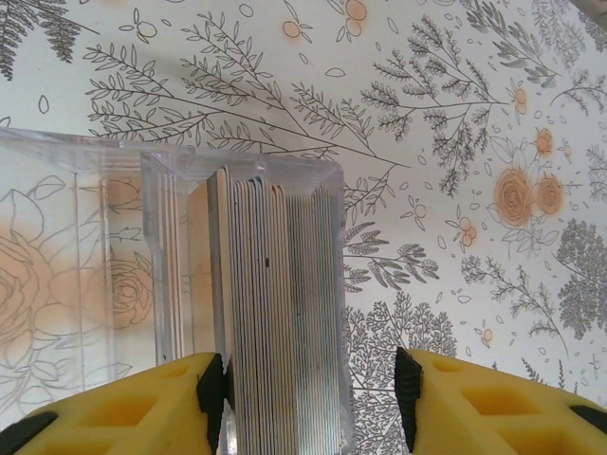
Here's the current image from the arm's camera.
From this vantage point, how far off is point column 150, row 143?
Around 14.6 cm

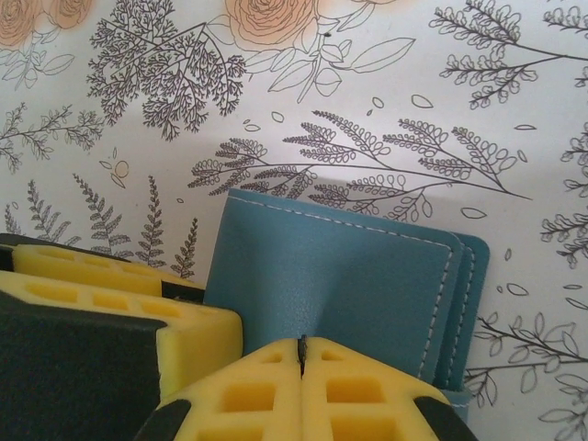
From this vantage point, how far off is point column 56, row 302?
Around 7.2 cm

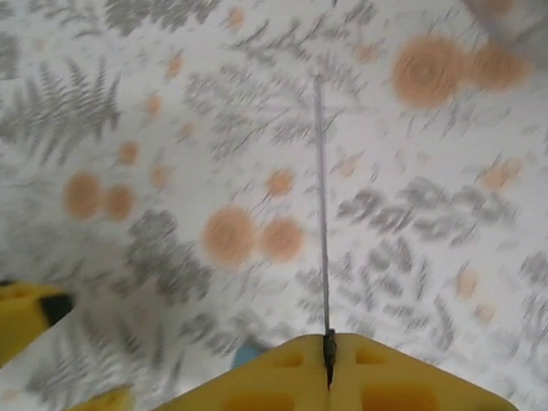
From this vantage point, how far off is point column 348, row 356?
Around 8.0 cm

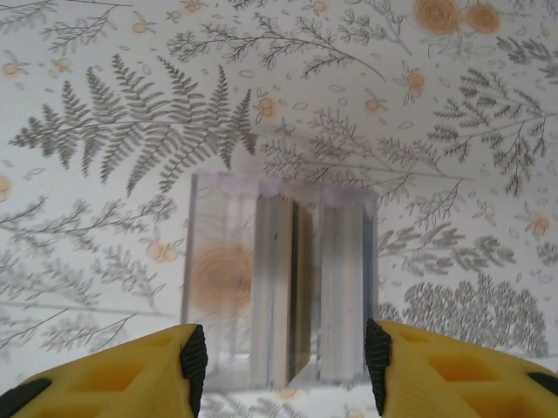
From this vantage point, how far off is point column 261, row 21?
Around 25.5 cm

